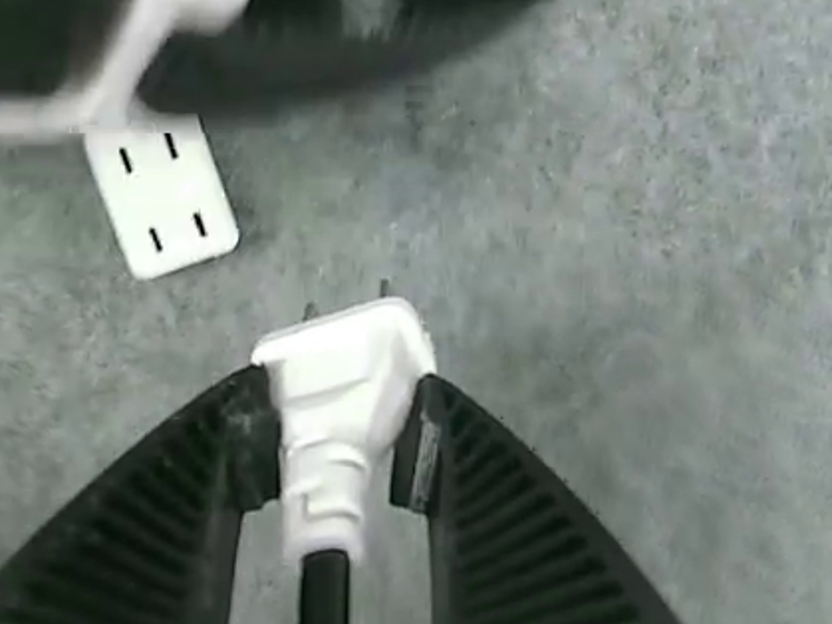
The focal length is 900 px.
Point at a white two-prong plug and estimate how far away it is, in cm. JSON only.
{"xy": [344, 370], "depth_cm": 13.0}
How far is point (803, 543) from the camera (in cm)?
34.2
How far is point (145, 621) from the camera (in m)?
0.086
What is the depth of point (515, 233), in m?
0.291
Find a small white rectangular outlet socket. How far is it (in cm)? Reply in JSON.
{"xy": [155, 171], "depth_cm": 24.7}
